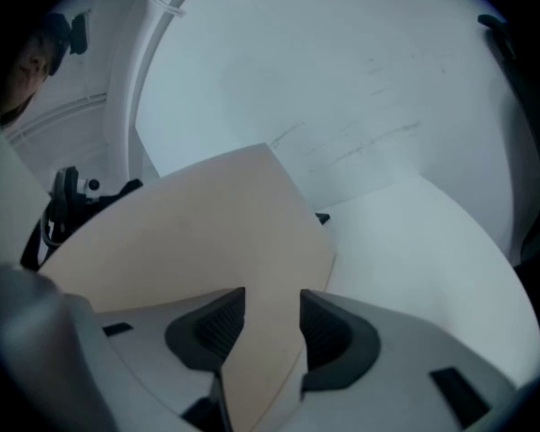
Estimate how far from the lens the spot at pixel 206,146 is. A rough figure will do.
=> It's roughly 60 centimeters from the lens.
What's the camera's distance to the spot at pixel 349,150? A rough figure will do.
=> Looks like 35 centimeters.
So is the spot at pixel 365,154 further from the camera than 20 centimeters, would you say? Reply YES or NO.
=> YES
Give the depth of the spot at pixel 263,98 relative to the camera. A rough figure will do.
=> About 38 centimeters.
